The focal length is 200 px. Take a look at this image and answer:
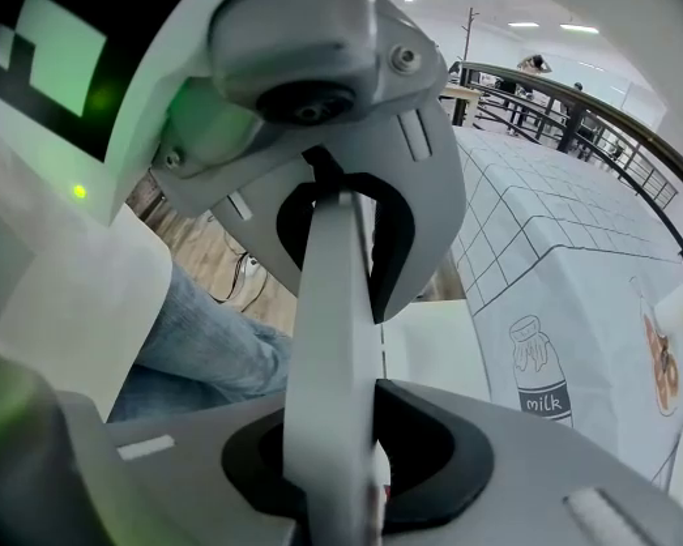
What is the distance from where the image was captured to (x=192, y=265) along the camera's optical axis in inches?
49.75

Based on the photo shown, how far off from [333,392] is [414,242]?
0.250 ft

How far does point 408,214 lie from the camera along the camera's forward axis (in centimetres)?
8.4

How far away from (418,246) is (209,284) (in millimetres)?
1377

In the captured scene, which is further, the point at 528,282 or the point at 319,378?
the point at 528,282

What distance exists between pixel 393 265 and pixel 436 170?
0.164 feet

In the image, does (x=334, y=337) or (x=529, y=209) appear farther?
(x=529, y=209)

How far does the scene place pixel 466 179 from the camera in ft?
1.064

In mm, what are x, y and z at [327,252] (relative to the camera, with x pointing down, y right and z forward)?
(-7, -5, 67)

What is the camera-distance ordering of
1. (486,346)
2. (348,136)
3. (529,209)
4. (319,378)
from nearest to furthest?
(319,378), (348,136), (529,209), (486,346)

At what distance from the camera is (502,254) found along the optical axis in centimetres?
24.0

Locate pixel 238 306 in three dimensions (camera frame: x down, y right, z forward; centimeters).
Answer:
(17.9, -57.3, 102.9)

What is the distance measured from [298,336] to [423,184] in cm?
7.4

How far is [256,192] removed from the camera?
8.6 centimetres

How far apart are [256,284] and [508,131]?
3.315 metres

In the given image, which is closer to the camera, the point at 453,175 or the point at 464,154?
the point at 453,175

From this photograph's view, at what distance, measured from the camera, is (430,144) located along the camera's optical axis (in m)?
0.063

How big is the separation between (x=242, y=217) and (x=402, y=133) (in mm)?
83

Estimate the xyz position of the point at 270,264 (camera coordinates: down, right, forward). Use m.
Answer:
(-0.005, -0.040, 0.110)

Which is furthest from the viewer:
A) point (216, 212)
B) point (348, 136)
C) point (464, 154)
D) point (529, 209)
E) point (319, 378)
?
point (464, 154)

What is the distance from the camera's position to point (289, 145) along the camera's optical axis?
6.8cm

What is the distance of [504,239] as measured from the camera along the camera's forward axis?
23.3 centimetres

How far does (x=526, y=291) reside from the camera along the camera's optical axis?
0.627ft
